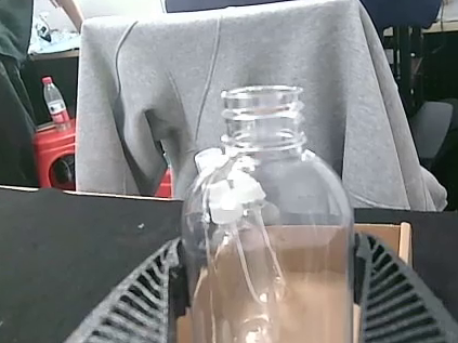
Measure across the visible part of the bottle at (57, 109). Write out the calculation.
Actual span ≈ 15.0 cm
Edge pixels: (45, 77), (65, 129)
Span in the image = √((65 - 45)² + (129 - 77)²) = 56 px
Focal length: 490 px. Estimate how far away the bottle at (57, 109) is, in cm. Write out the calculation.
Distance = focal length · actual span / span in the image = 490 · 15.0 / 56 = 131.2 cm
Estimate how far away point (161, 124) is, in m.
0.704
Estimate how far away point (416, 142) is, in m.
0.836
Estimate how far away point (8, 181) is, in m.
1.360
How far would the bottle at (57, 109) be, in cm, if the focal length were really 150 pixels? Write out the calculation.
Distance = focal length · actual span / span in the image = 150 · 15.0 / 56 = 40.2 cm
